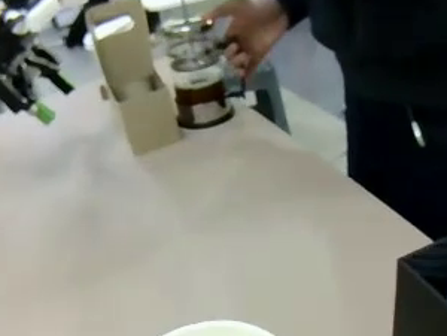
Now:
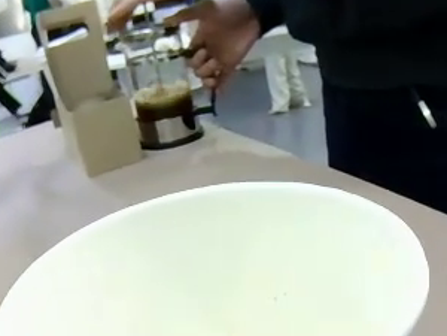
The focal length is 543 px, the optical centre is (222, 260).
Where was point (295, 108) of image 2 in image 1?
hidden
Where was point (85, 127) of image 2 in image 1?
[130, 114]
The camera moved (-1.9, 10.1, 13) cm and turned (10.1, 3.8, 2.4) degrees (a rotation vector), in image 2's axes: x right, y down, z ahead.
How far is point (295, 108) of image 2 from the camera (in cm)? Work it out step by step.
Same point in image 1: hidden, so can't triangulate
Depth: about 424.6 cm
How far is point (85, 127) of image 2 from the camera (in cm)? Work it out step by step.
Same point in image 1: (130, 114)
Lens distortion: too large to triangulate
Depth: about 66.9 cm
